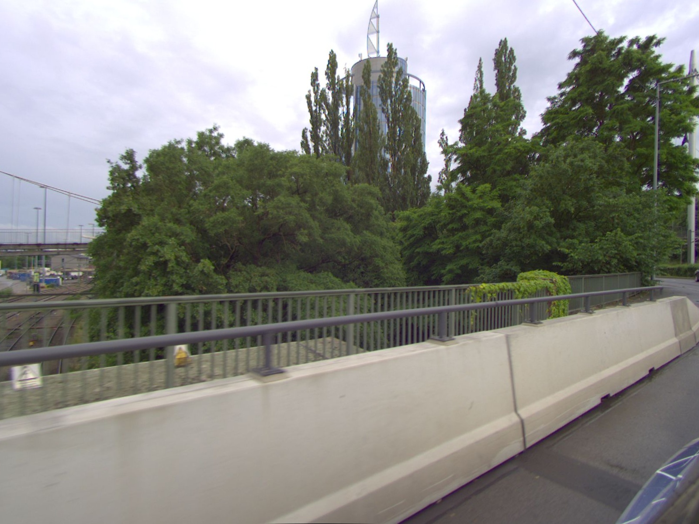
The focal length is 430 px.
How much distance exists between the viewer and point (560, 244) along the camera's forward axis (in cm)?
2013

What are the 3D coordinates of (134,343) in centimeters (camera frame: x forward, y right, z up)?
(1524, -778, -282)

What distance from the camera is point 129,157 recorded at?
16507mm

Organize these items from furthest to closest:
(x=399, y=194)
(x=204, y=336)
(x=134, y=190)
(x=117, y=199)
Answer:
(x=399, y=194) → (x=134, y=190) → (x=117, y=199) → (x=204, y=336)

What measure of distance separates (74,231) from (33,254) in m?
3.81

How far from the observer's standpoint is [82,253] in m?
17.5

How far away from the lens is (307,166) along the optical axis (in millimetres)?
16984

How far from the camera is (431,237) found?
94.6 ft

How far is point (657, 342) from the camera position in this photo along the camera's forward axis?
22.2 feet

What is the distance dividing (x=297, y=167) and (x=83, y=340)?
10.0 meters

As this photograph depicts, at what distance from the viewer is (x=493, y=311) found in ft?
25.3

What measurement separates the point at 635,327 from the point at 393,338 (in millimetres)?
26855

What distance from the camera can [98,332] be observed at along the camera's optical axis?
52.6 ft

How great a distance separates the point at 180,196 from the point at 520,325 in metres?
14.1

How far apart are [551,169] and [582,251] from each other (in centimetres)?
420

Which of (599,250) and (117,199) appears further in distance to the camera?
(599,250)

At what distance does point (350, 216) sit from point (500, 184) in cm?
1277

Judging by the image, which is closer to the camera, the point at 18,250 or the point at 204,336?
the point at 204,336

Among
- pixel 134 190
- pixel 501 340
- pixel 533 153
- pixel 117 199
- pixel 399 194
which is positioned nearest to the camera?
pixel 117 199

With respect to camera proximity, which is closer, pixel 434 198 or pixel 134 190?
pixel 134 190

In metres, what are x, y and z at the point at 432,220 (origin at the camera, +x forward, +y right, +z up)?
(28.27, 5.27, 2.56)

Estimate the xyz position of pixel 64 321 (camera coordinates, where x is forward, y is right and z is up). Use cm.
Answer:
(1745, -1194, -241)

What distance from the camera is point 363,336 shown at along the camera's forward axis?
16.2 metres
